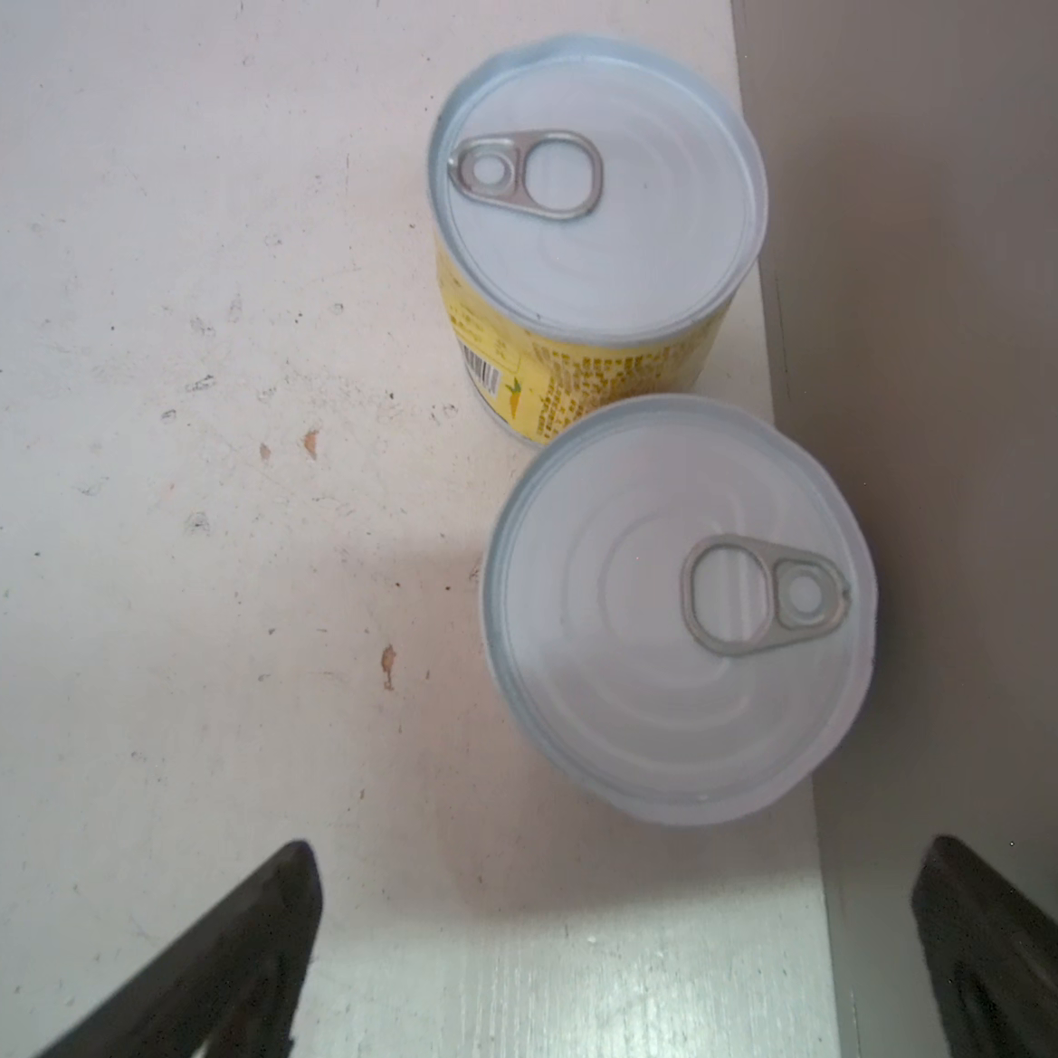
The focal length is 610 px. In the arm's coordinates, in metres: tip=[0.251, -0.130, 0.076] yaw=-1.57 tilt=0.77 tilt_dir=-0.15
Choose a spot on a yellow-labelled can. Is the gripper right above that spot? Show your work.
Yellow-labelled can: at (593, 236)
Spot straight below the gripper: (572, 821)
Error right in the image ≈ -0.003 m
Error up in the image ≈ 0.117 m
Image right, in the arm's axes = (cos(yaw), sin(yaw)) = (cos(-1.57), sin(-1.57)) = (0.001, -1.000)
Image up, in the arm's axes = (-sin(yaw), cos(yaw)) = (1.000, 0.001)
Move = error right · image right + error up · image up = -0.003 · (0.001, -1.000) + 0.117 · (1.000, 0.001) = (0.117, 0.003) m
Goal = tip + move = (0.251, -0.130) + (0.117, 0.003) = (0.368, -0.127) m
Length of the move = √(0.117² + 0.003²) = 0.117 m
Lined up (within 0.02 m)? 0.117 ≥ 0.02, so no
